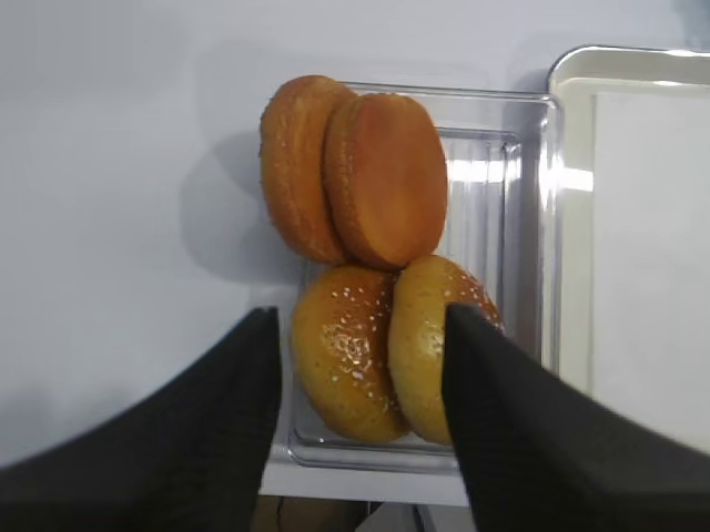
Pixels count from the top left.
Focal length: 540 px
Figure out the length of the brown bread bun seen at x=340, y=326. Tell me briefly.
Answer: Around 8.3 cm, longest side.
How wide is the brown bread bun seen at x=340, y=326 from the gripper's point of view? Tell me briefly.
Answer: roughly 4.3 cm
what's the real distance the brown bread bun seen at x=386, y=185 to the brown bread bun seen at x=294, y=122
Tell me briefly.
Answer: Around 5.5 cm.
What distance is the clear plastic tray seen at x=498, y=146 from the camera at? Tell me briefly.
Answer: The camera is 33.7 cm from the clear plastic tray seen at x=498, y=146.
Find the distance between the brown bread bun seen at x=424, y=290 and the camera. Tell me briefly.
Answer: 25.6 cm, roughly.
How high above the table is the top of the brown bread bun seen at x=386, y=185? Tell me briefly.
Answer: Its top is 8.5 cm up.
